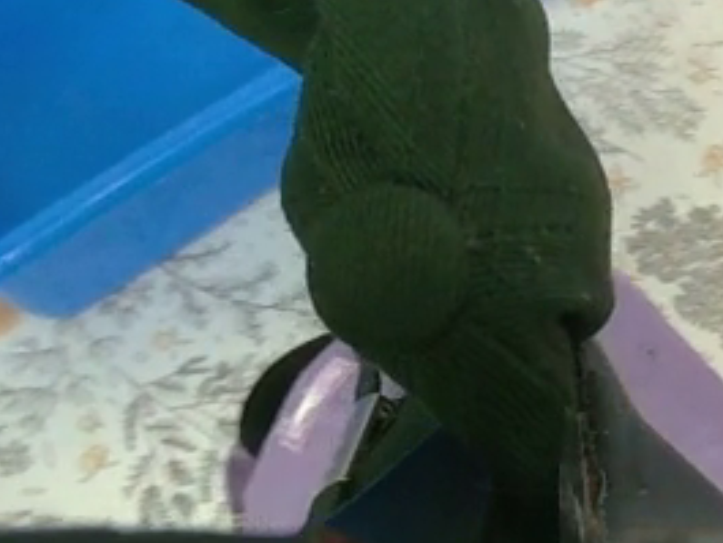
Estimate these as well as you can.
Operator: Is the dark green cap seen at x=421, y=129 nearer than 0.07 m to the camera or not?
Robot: No.
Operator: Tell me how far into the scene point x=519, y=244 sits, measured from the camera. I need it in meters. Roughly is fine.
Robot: About 0.10 m from the camera.
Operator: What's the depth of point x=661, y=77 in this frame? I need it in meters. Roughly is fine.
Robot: Maybe 0.61 m.
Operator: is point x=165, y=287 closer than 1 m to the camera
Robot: Yes.
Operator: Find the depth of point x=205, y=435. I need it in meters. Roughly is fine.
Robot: 0.56 m from the camera.
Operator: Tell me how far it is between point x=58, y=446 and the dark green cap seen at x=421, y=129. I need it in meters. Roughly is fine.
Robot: Straight line: 0.51 m.
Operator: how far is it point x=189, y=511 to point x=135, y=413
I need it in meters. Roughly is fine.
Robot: Somewhere around 0.06 m.
